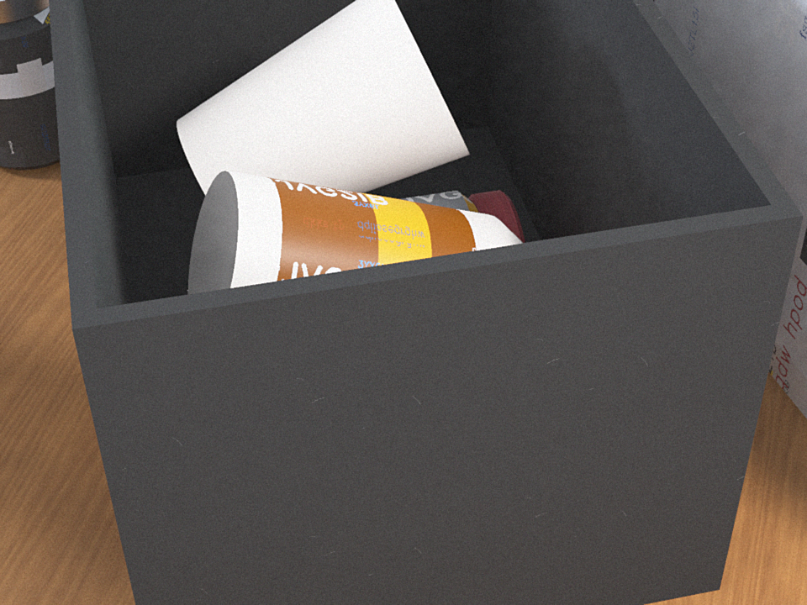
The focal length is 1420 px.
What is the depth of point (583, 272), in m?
0.388
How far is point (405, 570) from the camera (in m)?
0.458
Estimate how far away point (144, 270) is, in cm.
63.6
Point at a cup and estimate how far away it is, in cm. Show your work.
Pixel: (329, 110)
Edges: (198, 182), (428, 69)
Span in the image = sqrt((428 - 198)^2 + (182 - 69)^2) = 256 px
Actual span: about 9.5 cm
Depth = focal length * actual span / span in the image = 1420 * 9.5 / 256 = 52.7 cm
